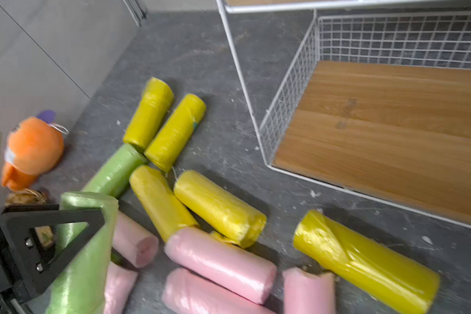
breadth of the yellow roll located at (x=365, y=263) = 5 centimetres
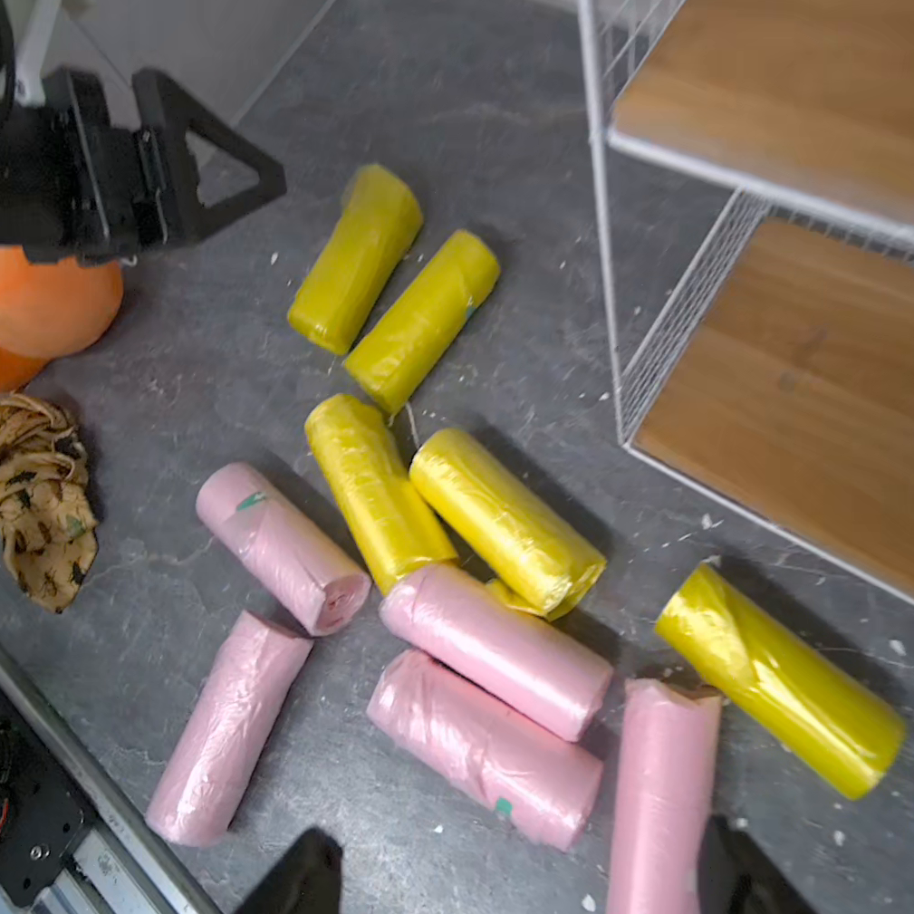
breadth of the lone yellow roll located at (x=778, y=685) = 5 centimetres
